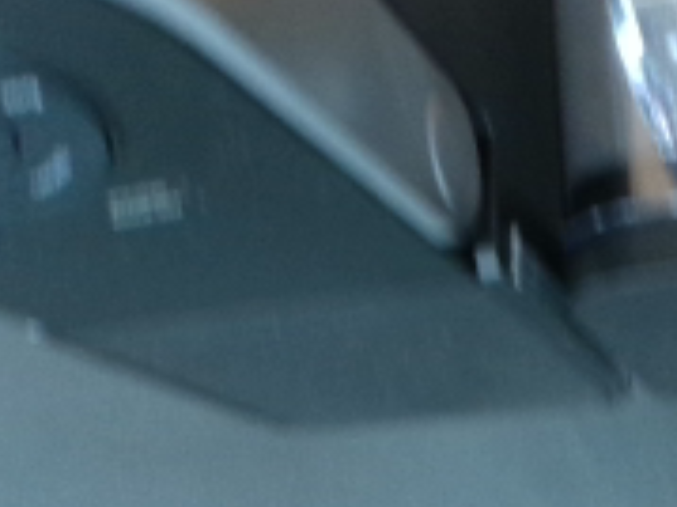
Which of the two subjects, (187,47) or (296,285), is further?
(296,285)

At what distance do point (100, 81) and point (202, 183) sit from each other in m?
0.037

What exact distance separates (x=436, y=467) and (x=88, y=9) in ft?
1.164

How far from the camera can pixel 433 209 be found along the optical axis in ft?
0.677

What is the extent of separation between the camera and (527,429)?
1.485 feet

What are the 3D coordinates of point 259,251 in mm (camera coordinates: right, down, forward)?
(-15, 0, 220)

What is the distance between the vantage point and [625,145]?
24.4 cm

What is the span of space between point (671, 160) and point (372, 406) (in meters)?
0.141

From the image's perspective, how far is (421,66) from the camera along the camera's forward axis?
8.10 inches

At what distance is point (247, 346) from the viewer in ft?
0.940

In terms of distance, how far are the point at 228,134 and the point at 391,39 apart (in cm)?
3.9

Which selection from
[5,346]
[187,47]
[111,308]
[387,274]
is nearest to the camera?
[187,47]

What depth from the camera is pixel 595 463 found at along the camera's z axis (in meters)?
0.437

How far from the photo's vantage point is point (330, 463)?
1.613ft

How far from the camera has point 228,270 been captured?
0.232 meters

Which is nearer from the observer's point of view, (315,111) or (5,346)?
(315,111)

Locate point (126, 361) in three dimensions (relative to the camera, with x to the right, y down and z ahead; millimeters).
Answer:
(-55, 28, 303)

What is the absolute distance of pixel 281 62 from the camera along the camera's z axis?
0.157 metres

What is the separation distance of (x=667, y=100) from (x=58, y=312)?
0.138 metres

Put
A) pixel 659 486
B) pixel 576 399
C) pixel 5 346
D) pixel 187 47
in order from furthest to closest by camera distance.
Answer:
pixel 5 346 → pixel 659 486 → pixel 576 399 → pixel 187 47

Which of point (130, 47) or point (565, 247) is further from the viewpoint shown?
point (565, 247)

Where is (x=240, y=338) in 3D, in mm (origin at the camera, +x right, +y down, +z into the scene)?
(-24, 21, 281)
